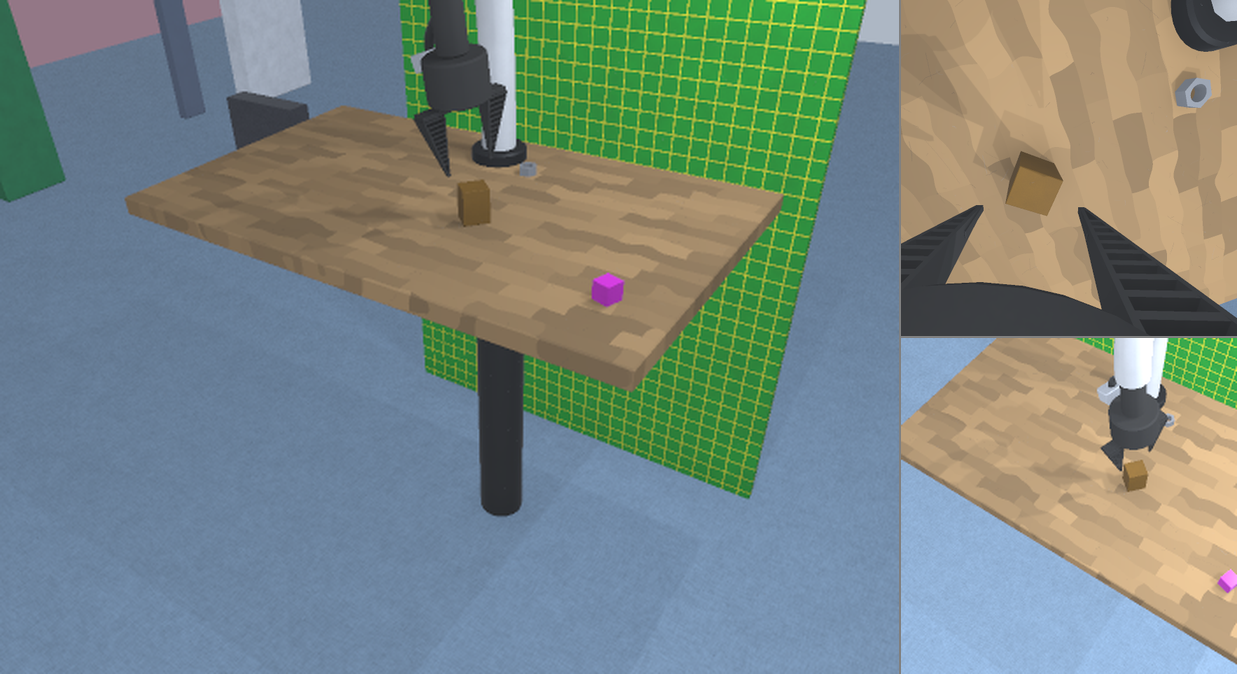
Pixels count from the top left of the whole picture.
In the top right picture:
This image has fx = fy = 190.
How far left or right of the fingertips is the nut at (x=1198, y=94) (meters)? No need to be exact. 0.16 m right
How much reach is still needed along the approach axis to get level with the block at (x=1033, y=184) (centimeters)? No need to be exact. 3 cm
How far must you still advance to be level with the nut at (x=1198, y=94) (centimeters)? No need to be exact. 9 cm
